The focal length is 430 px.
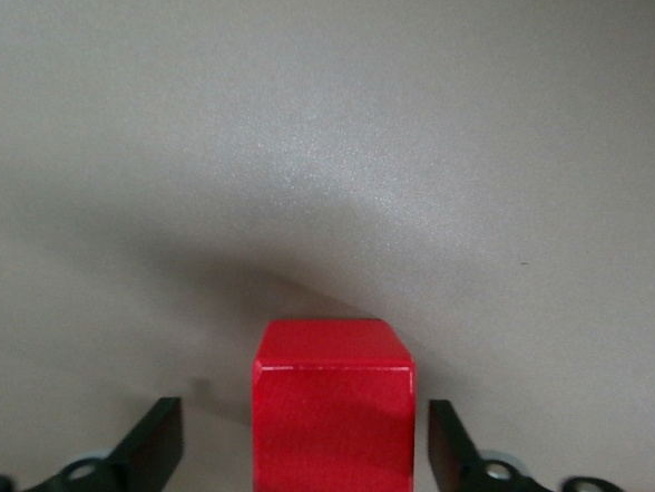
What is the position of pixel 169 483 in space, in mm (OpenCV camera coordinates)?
(-65, 98, 178)

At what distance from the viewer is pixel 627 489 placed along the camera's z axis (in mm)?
189

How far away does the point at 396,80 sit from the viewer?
0.553 feet

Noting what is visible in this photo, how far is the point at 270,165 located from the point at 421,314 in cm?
8.5

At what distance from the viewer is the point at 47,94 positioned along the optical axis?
0.16 meters

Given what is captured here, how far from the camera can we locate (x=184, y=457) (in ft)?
0.58

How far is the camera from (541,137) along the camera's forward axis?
174mm

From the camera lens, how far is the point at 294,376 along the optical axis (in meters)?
0.13

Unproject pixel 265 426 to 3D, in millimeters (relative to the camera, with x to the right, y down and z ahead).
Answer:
(-18, 53, 127)

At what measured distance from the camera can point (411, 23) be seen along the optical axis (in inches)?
6.58

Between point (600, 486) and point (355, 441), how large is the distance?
0.06 m

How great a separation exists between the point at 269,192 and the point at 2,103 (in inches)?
4.09

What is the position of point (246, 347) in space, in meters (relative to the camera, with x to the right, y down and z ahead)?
(-0.033, 0.041, 0.174)

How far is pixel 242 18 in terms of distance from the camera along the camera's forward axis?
0.537 feet

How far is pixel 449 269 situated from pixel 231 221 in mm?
90

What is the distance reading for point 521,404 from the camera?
183 mm

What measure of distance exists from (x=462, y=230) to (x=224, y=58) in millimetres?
115

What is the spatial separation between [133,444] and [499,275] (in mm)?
145
